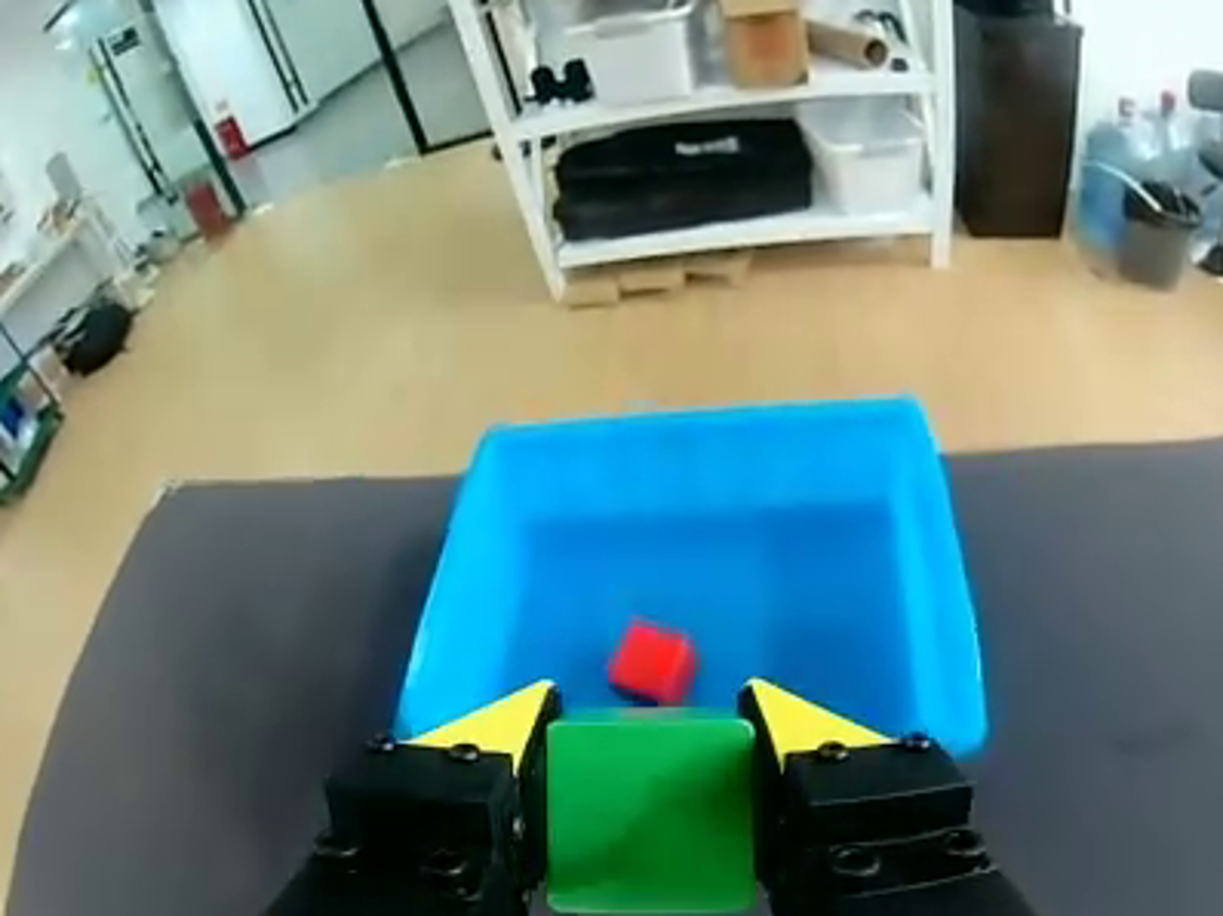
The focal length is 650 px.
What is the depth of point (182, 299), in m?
2.746
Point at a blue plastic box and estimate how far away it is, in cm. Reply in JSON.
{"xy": [785, 533], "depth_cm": 34.2}
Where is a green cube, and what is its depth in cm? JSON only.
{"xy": [649, 788], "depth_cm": 10.1}
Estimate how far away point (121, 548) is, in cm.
156.5
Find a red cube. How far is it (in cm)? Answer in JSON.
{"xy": [656, 662], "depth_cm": 27.5}
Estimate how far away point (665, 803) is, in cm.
10.0
